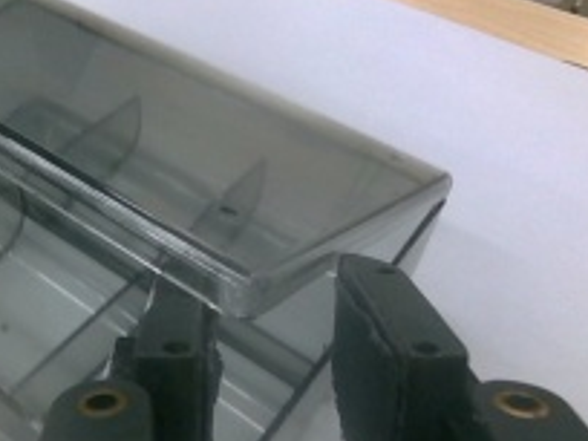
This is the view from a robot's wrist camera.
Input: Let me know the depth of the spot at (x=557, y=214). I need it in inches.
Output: approx. 10.2in
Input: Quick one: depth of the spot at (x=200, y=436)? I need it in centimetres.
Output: approx. 7.3cm
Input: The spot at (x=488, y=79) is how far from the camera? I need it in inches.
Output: approx. 12.7in
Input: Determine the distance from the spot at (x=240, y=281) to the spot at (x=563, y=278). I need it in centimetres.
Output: approx. 17.8cm
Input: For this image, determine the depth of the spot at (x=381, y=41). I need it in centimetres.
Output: approx. 33.9cm
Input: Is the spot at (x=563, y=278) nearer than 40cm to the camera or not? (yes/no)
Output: yes
